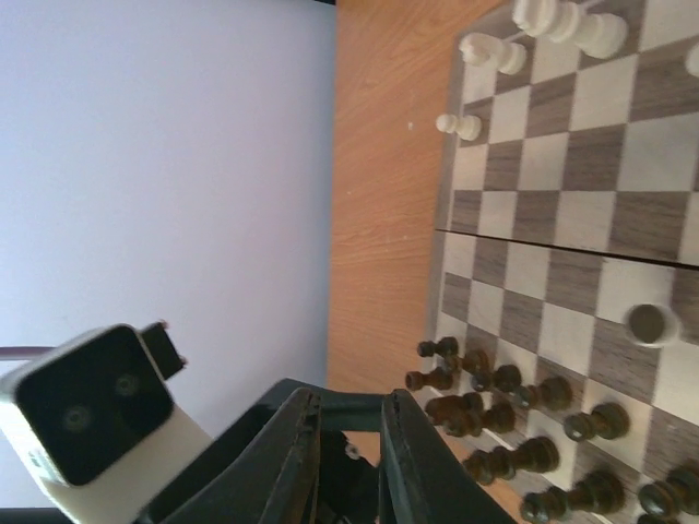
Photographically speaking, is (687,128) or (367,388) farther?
(367,388)

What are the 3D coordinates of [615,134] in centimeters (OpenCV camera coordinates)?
(12.1, -5.7, 19.2)

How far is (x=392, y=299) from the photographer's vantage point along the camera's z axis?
0.439 metres

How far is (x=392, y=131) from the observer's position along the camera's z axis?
1.472ft

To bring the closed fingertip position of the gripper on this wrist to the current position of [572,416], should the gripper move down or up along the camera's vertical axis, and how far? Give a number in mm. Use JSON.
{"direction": "down", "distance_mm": 34}

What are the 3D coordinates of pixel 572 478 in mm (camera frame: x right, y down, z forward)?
(111, 108, 209)

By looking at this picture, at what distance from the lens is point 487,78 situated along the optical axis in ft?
0.897

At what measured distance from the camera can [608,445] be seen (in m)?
0.191

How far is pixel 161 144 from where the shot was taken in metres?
0.599

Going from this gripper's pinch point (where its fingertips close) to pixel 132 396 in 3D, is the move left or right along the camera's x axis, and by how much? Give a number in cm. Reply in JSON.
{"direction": "left", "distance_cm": 8.0}

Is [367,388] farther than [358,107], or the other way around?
[358,107]

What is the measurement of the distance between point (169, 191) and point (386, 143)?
32.7 centimetres

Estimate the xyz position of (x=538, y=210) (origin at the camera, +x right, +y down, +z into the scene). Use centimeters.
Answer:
(10.3, -2.7, 23.1)

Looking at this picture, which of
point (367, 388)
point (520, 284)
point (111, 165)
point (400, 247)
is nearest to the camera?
point (520, 284)

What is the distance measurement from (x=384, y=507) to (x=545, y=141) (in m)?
0.210

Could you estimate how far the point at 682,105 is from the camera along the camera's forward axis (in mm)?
167

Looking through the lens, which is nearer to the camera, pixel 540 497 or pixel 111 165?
pixel 540 497

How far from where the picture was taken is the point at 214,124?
62.4cm

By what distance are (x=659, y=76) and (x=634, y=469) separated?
0.166 m

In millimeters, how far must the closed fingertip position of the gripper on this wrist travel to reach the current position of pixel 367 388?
413

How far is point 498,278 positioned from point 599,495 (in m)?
0.120

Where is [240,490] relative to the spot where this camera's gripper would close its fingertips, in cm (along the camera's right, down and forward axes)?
(-1.5, -0.4, -4.3)

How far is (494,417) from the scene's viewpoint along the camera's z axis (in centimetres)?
24.5

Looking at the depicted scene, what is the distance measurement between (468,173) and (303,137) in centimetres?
43.0

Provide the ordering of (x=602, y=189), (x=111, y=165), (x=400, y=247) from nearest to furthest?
1. (x=602, y=189)
2. (x=400, y=247)
3. (x=111, y=165)

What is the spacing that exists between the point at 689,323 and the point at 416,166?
273 millimetres

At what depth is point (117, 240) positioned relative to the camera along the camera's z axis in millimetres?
579
